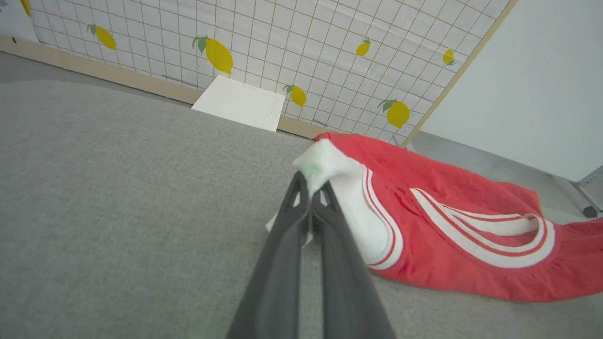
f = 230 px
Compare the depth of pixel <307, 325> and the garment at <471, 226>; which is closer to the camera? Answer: pixel <307, 325>
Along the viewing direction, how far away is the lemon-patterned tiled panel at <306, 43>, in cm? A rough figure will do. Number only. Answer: 63
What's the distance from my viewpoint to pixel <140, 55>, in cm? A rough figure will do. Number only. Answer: 68
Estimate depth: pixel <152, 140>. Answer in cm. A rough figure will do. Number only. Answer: 20
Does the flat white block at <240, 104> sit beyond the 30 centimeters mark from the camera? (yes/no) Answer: yes
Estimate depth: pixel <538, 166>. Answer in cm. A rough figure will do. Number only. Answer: 112
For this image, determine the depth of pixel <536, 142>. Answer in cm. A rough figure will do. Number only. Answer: 102
